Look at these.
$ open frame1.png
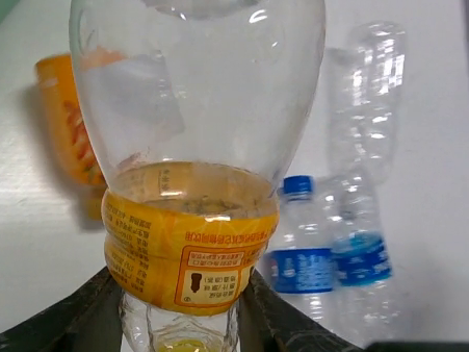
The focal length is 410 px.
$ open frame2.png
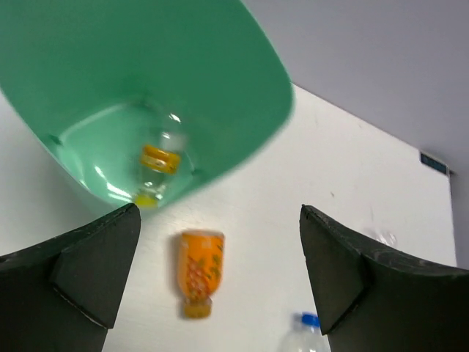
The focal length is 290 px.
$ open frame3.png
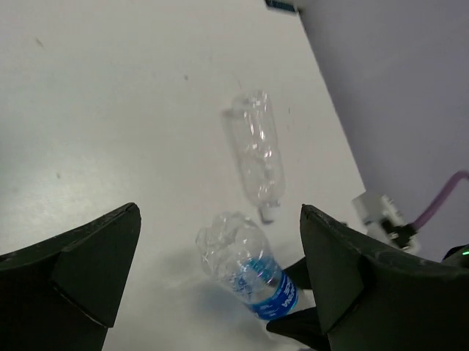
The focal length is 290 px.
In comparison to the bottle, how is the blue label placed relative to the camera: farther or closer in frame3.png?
closer
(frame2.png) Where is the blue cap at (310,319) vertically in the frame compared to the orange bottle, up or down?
down
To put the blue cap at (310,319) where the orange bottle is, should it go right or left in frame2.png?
left
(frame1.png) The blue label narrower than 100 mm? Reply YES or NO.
YES.
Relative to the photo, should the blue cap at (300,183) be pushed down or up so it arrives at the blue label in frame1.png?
down
